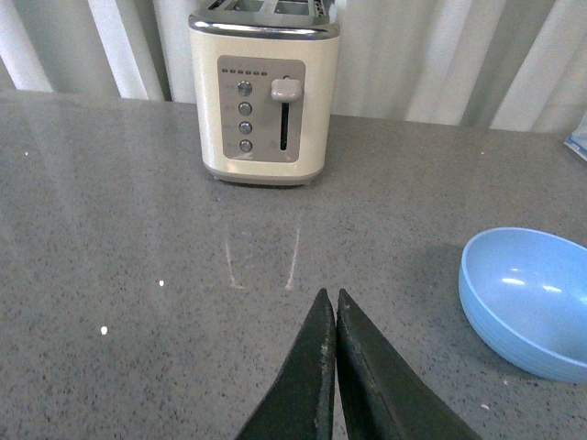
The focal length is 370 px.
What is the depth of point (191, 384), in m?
0.25
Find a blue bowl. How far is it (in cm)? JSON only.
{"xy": [523, 277], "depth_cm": 33.2}
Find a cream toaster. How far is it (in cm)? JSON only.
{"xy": [266, 54], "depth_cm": 35.1}
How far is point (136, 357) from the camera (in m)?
0.27
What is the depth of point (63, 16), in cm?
60.2
